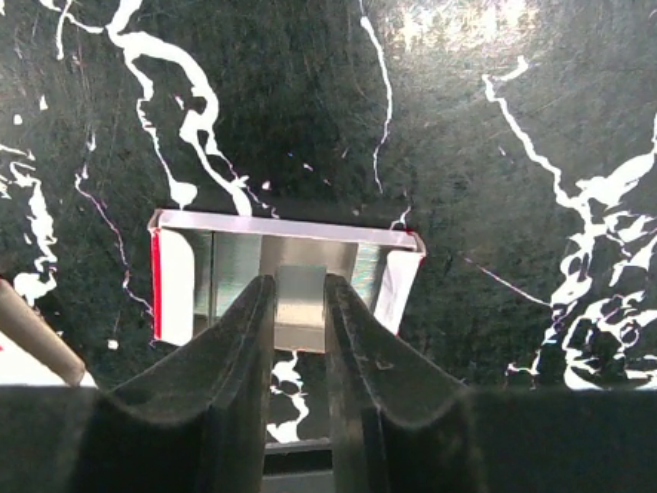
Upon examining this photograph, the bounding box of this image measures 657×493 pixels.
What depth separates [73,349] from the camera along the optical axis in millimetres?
179

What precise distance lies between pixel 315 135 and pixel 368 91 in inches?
0.66

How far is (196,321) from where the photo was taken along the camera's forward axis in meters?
0.161

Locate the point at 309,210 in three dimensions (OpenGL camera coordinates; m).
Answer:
(-0.005, 0.010, -0.153)

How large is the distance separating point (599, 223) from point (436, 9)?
7.5 cm

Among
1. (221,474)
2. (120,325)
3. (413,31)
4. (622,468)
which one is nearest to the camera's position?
(622,468)

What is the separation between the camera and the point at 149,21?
0.409ft

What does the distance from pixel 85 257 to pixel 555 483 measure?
0.151 meters

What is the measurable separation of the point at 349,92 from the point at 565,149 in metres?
0.057

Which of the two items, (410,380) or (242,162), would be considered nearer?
(410,380)

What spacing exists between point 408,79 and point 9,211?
109mm

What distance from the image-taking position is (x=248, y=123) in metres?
0.139

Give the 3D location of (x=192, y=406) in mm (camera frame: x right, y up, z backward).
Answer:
(-17, -20, -73)

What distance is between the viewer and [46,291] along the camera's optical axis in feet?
0.544

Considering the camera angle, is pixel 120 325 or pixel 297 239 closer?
pixel 297 239

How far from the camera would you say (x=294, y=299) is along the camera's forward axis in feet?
0.535

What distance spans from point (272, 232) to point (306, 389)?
0.065m

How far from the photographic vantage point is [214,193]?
5.90 inches

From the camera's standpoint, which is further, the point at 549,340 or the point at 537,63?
the point at 549,340

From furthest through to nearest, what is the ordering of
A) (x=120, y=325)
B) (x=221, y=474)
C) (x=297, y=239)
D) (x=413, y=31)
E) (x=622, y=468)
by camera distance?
1. (x=120, y=325)
2. (x=297, y=239)
3. (x=413, y=31)
4. (x=221, y=474)
5. (x=622, y=468)

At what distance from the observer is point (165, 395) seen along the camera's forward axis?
0.076 metres

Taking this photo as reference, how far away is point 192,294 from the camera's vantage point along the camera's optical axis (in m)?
0.156

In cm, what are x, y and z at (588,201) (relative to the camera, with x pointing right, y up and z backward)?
(6.8, 1.2, -15.5)
